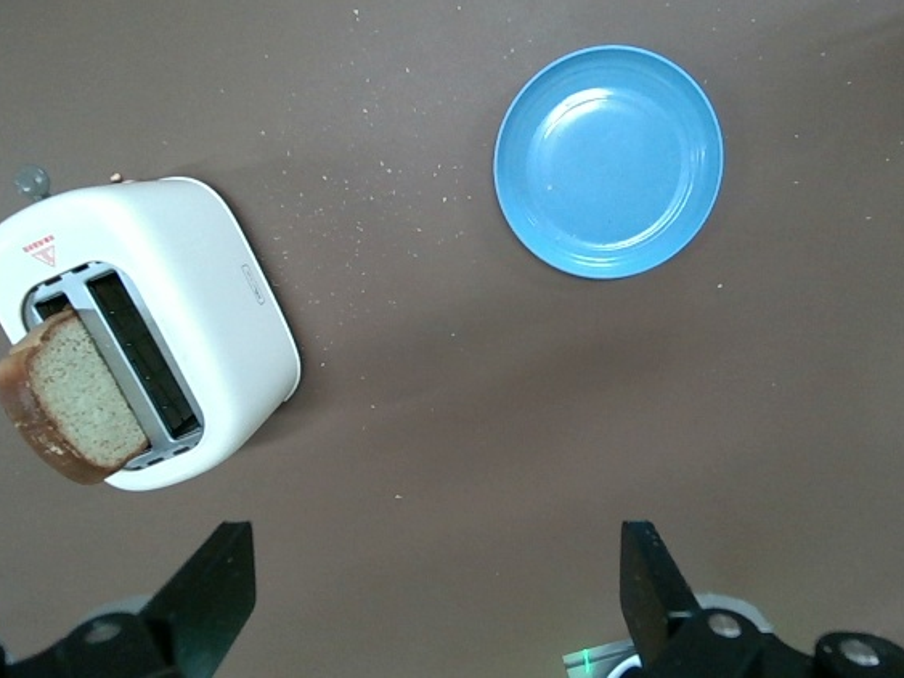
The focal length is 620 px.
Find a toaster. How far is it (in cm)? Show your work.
Location: (154, 264)
Endpoints: (77, 190), (215, 464)
Size in pixels = √((215 − 77)² + (464 − 190)²) = 307 px
Actual size ≈ 21.3 cm
Depth = focal length × actual size / size in pixels = 620 × 21.3 / 307 = 43.0 cm
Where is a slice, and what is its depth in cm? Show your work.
Location: (58, 389)
Endpoints: (27, 336), (105, 476)
Size in pixels = √((105 − 27)² + (476 − 336)²) = 160 px
Actual size ≈ 10.1 cm
Depth = focal length × actual size / size in pixels = 620 × 10.1 / 160 = 39.1 cm
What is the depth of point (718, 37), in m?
0.534
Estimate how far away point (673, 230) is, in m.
0.555
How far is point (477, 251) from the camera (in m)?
0.580
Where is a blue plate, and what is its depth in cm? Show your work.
Location: (610, 143)
Endpoints: (608, 47), (608, 277)
Size in pixels = 277 − 47 = 230 px
Actual size ≈ 19.6 cm
Depth = focal length × actual size / size in pixels = 620 × 19.6 / 230 = 52.8 cm
